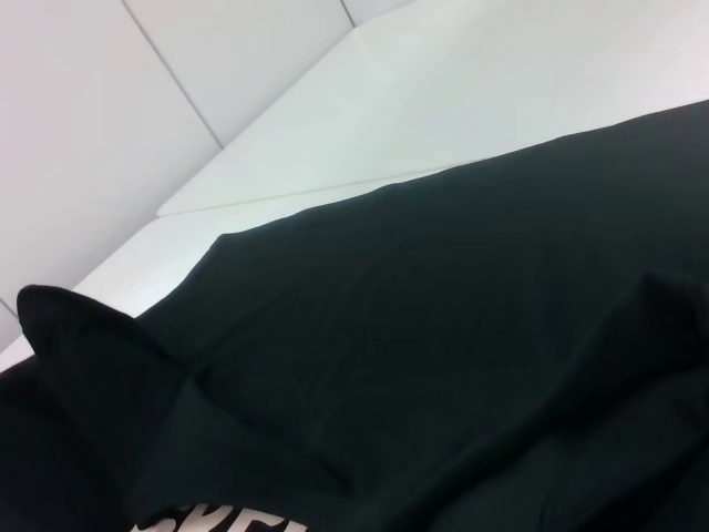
> What's the camera depth reading for the shirt located at (443, 333)? Roughly is fine.
about 407 mm
> I'd like the distance from the camera to the spot at (649, 18). Roughly is fine.
about 626 mm
> At what distance from the camera does the spot at (153, 273) appear? Roughly is fine.
about 767 mm
> Where along the depth axis is the spot at (185, 104), counting from the camera? Roughly is fine.
about 1036 mm
> Distance of the spot at (472, 344) from camera < 900 mm? Write 1 for yes and 0 for no.
1
> Which one is less deep in the scene, the spot at (579, 303) or the spot at (451, 119)?
the spot at (579, 303)
